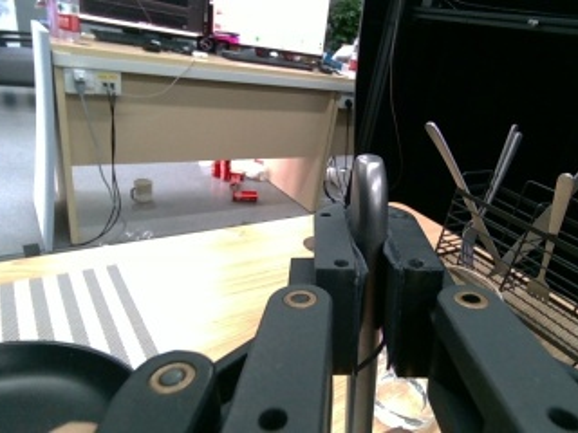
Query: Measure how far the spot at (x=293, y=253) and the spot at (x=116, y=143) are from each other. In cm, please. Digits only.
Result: 123.0
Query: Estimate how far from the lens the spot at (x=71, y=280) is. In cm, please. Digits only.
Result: 41.4
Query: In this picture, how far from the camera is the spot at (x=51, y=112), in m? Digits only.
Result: 1.405
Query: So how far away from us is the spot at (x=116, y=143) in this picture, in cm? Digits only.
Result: 151.7
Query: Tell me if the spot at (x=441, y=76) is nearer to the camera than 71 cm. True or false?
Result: false
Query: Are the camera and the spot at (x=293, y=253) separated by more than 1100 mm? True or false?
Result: false
